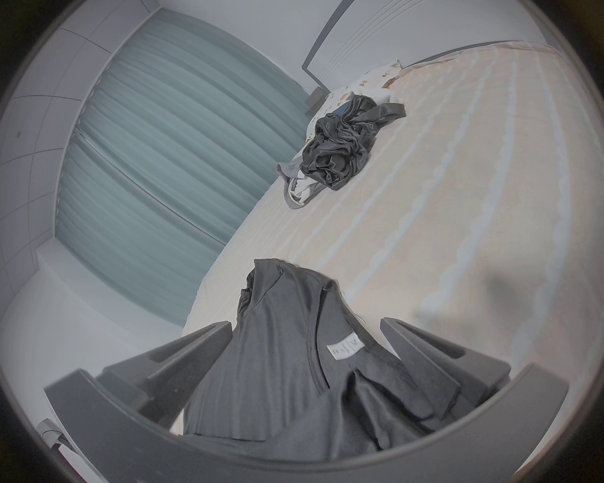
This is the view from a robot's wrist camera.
Report the depth value at the point at 196,112.
104.5 centimeters.
Is the point at 220,309 at a shallower depth than the point at 322,136?
No.
Compute the depth of the point at 408,317 in camera coordinates.
11.7 centimeters.
Please report the distance between the lens and the point at 406,315.
12.0 centimeters.
Camera distance of the point at 382,224?
19.8 centimeters.
How far does the point at 316,339 lie from the point of view of this shot?
17.4 centimeters.
What's the straight distance from the point at 322,136 over to the point at 220,309?
62.6 centimeters.
